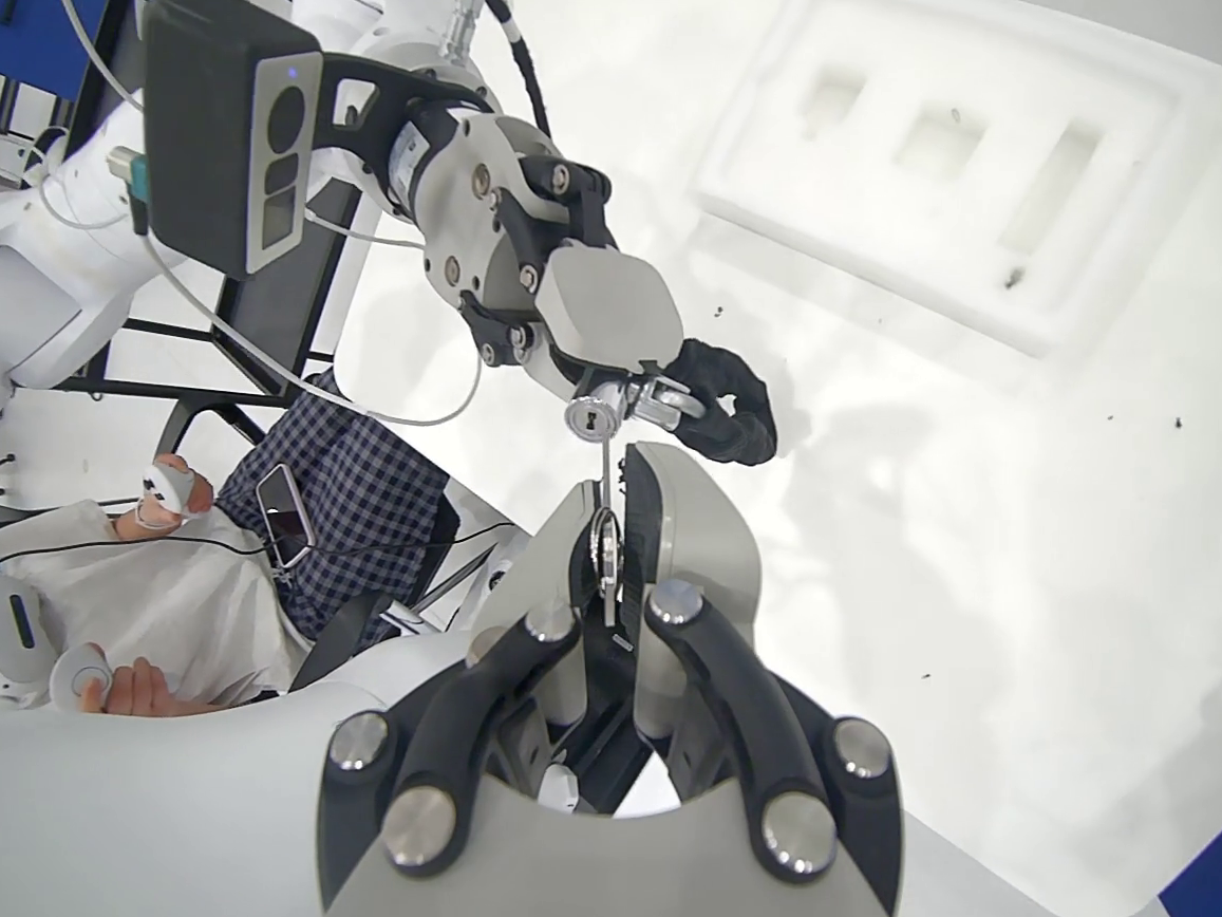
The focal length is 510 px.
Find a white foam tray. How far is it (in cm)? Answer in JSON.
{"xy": [878, 229], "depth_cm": 37.6}
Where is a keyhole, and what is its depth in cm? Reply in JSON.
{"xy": [591, 419], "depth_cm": 16.6}
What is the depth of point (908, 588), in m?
0.405
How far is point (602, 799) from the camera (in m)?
0.833
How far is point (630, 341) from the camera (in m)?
0.170
